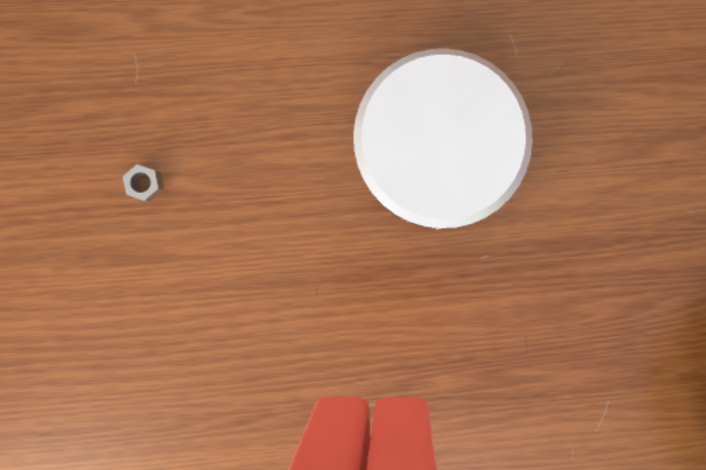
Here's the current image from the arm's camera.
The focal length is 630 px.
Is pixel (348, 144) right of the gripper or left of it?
left
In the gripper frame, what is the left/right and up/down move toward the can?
right: 0.6 inches, up: 0.0 inches
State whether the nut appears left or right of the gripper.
left
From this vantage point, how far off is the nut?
about 12.5 inches
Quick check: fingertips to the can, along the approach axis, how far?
about 8.1 inches
